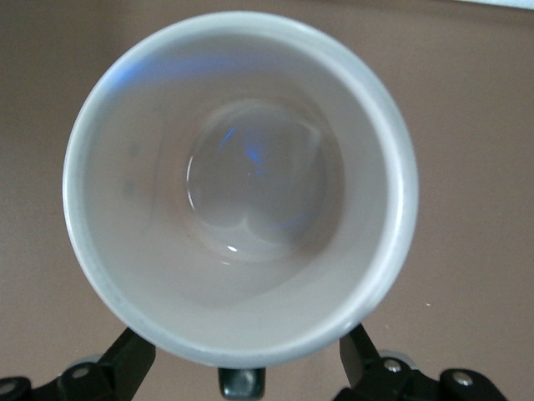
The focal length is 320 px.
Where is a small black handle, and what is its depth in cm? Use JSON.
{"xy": [242, 382], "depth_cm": 11.4}
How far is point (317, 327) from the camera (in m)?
0.092
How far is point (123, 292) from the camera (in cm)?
9.1
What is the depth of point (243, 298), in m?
0.122
